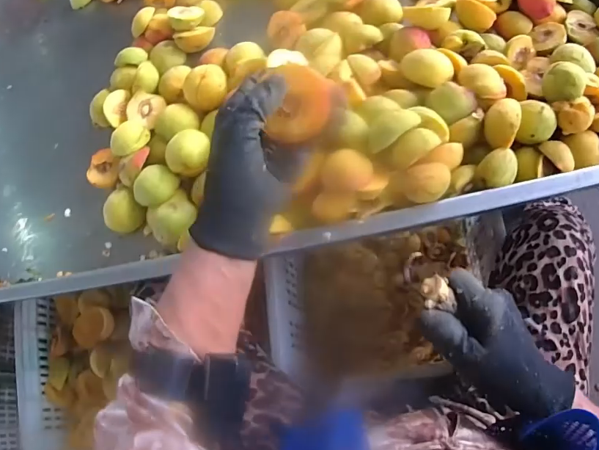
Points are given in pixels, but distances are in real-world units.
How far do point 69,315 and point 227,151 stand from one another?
60.6cm

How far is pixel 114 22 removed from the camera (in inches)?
29.99

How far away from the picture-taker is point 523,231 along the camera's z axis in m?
0.50

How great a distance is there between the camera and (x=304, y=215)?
0.50 m

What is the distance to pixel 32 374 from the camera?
71.4 cm

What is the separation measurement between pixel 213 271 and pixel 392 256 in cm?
51.8

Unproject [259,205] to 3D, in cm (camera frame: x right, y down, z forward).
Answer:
(-3.1, -1.5, 35.8)

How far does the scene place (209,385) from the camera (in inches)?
12.69

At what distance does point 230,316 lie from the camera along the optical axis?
1.182 ft

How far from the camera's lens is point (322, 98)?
368 millimetres

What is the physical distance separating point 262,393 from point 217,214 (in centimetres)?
25.6

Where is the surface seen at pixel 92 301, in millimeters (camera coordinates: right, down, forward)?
(-358, 133, 712)

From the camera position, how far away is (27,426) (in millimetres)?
694

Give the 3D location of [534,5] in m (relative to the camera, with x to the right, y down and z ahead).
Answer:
(0.337, -0.316, 0.530)

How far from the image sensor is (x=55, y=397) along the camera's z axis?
75.6 centimetres
